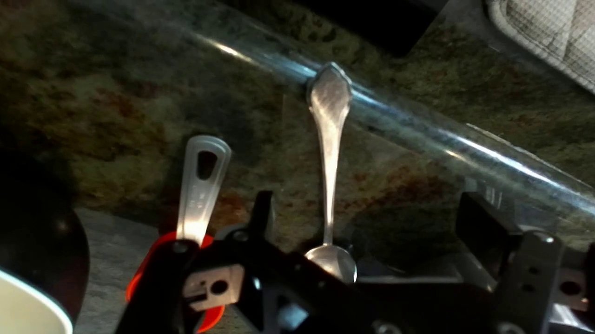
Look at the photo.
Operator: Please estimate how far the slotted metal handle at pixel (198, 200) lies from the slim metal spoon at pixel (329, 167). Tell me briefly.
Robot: Estimated: 6.5 centimeters.
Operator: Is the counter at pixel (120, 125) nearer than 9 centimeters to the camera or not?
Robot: no
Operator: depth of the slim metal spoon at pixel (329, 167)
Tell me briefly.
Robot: Estimated at 16.5 centimeters.
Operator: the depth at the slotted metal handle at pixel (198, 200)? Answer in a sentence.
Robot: It's about 16.3 centimeters away.
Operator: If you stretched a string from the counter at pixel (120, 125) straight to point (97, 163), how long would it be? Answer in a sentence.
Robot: It's about 3.0 centimeters.
